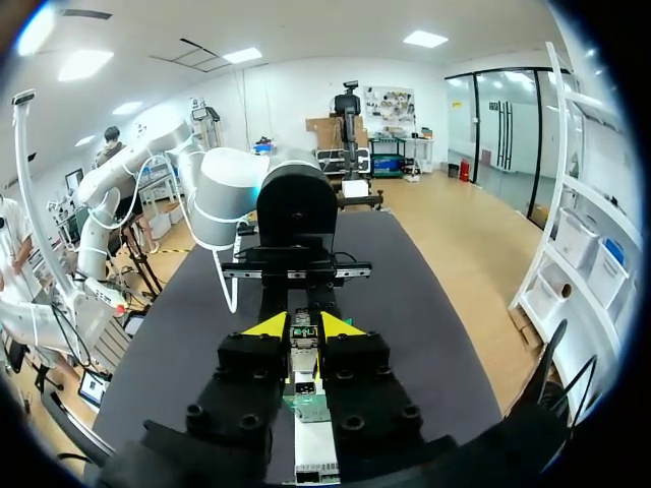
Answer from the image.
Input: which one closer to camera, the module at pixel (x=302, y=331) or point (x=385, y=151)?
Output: That's the module at pixel (x=302, y=331).
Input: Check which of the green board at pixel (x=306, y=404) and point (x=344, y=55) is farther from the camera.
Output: I'd go with point (x=344, y=55).
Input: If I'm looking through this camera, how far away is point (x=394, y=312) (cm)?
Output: I'd say 35.9 cm.
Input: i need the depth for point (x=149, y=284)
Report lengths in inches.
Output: Close to 54.5 in.
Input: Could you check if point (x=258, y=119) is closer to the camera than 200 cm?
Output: No
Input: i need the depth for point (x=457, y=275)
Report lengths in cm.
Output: 137.8 cm.
